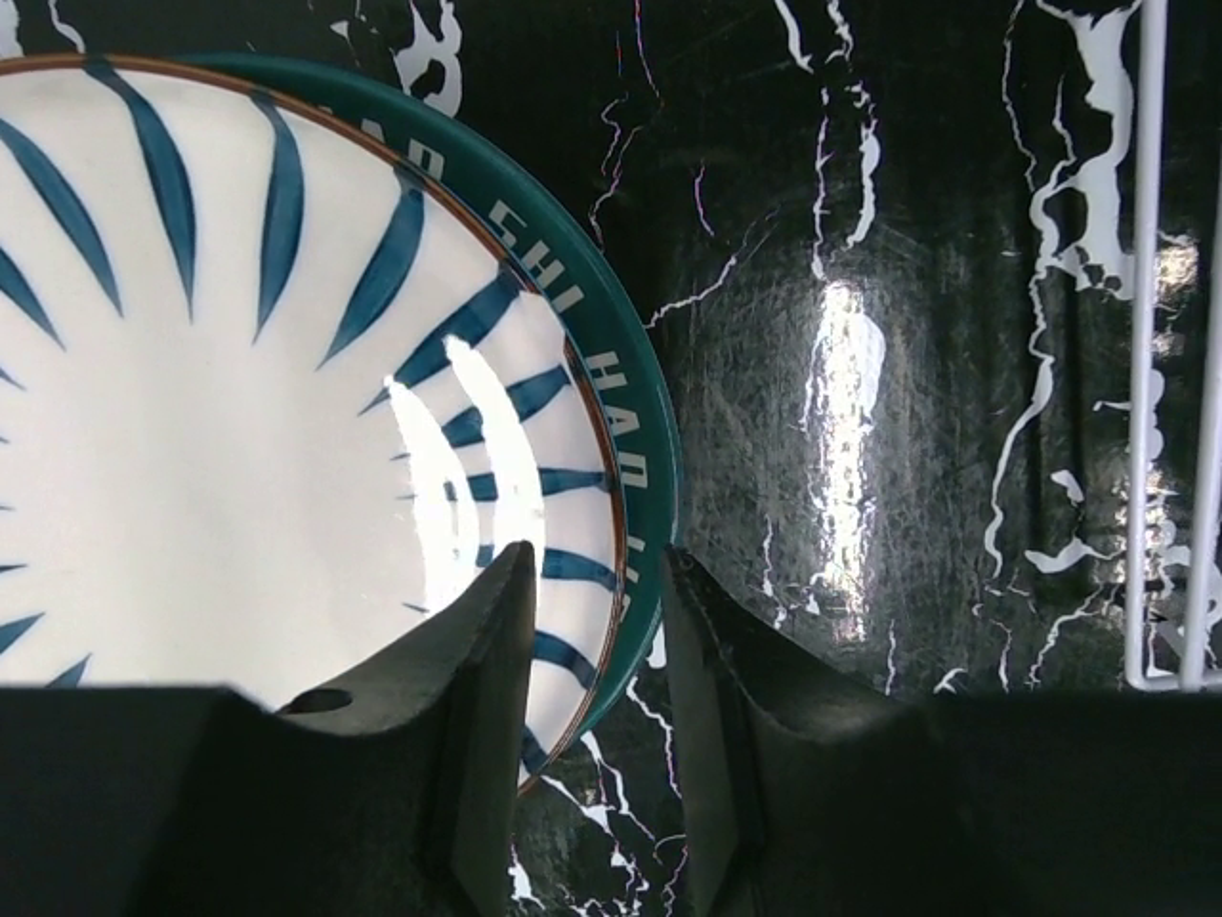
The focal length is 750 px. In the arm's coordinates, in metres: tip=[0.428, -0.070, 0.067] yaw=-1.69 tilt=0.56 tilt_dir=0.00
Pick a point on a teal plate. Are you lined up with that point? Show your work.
Teal plate: pixel (646, 449)
Where the gripper would land: (612, 521)
Error right in the image ≈ 0.007 m
Error up in the image ≈ 0.015 m
Image right, in the arm's axes = (cos(yaw), sin(yaw)) = (cos(-1.69), sin(-1.69)) = (-0.119, -0.993)
Image up, in the arm's axes = (-sin(yaw), cos(yaw)) = (0.993, -0.119)
Move = error right · image right + error up · image up = 0.007 · (-0.119, -0.993) + 0.015 · (0.993, -0.119) = (0.014, -0.009) m
New position = tip + move = (0.428, -0.070) + (0.014, -0.009) = (0.442, -0.079) m
Distance to move = √(0.014² + (-0.009)²) = 0.017 m
Lined up (within 0.02 m)? 0.017 < 0.02, so yes
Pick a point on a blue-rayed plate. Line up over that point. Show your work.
Blue-rayed plate: pixel (230, 421)
Where the gripper would land: (612, 521)
Error right in the image ≈ -0.095 m
Error up in the image ≈ 0.018 m
Image right, in the arm's axes = (cos(yaw), sin(yaw)) = (cos(-1.69), sin(-1.69)) = (-0.119, -0.993)
Image up, in the arm's axes = (-sin(yaw), cos(yaw)) = (0.993, -0.119)
Move = error right · image right + error up · image up = -0.095 · (-0.119, -0.993) + 0.018 · (0.993, -0.119) = (0.029, 0.092) m
New position = tip + move = (0.428, -0.070) + (0.029, 0.092) = (0.457, 0.022) m
Distance to move = √(0.029² + 0.092²) = 0.096 m
Lined up before the move (within 0.02 m)? 0.096 ≥ 0.02, so no
